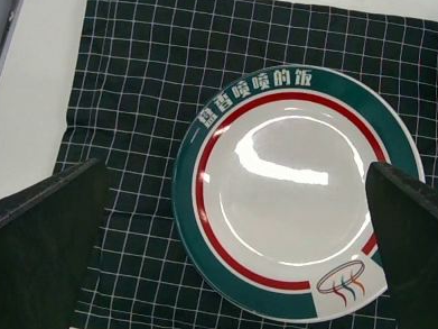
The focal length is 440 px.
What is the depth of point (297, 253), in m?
0.34
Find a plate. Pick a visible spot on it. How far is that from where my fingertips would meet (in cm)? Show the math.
Where the fingertips would meet: pixel (236, 169), depth ~ 14.9 cm
Plate: pixel (291, 191), depth ~ 35.5 cm
Ahead = object depth - fingertip depth = 35.5 - 14.9 = 20.6 cm
Right of the fingertips ~ 3.7 cm
Down from the fingertips ~ 4.1 cm
Distance = sqrt(ahead**2 + right**2 + down**2) = sqrt(20.6**2 + 3.7**2 + 4.1**2) = 21.3 cm
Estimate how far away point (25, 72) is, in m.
0.39
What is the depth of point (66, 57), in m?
0.39
